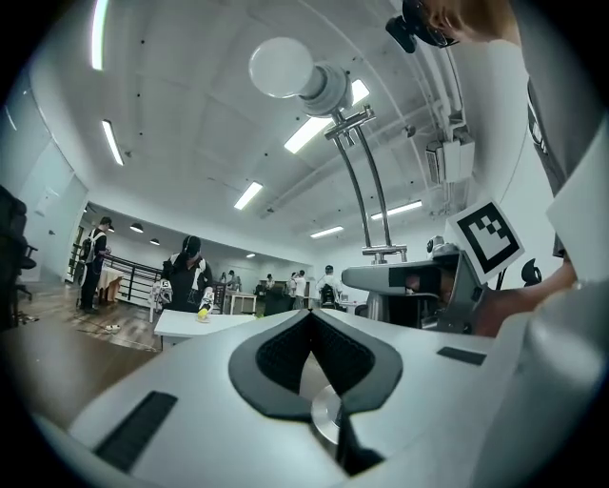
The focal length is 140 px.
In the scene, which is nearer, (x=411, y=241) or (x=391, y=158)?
(x=391, y=158)

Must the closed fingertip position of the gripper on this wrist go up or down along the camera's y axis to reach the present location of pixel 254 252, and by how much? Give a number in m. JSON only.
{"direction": "down", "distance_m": 0.256}

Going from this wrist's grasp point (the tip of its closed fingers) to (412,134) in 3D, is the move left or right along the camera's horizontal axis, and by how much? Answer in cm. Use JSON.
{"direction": "right", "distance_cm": 124.9}

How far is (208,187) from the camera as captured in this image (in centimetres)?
340.9

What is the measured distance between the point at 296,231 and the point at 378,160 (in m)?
3.818

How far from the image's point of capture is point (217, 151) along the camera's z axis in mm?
2416

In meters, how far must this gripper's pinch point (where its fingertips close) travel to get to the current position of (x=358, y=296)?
4.015

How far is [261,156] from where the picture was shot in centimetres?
263.9

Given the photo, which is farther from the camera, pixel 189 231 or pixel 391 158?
pixel 189 231

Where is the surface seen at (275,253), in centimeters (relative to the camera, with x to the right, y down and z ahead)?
(-106.4, 37.0, 493.2)

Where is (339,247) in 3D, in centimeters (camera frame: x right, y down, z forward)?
(118.5, 17.4, 503.9)

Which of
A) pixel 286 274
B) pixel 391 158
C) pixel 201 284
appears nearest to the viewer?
pixel 201 284

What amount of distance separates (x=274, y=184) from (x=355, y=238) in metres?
3.094

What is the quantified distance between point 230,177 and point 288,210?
189.8 centimetres

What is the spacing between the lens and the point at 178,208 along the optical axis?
3043mm

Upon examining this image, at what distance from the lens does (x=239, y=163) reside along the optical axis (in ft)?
9.135

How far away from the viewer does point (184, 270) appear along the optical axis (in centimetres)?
109.9

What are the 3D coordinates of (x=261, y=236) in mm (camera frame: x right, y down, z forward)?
(-1487, -186, 4643)

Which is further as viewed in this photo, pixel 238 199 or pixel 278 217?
pixel 278 217

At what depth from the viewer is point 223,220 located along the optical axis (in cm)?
386.4

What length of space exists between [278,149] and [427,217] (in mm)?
4251

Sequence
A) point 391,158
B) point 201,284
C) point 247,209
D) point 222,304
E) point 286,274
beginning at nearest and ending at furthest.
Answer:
point 201,284, point 391,158, point 222,304, point 247,209, point 286,274

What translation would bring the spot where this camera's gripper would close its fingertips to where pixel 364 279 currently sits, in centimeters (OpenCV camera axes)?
(5.2, -1.5, 2.8)

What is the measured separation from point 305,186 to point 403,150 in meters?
2.152

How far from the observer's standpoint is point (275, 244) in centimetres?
496.6

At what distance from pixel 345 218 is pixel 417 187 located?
2206 millimetres

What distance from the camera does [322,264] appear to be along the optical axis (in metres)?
5.321
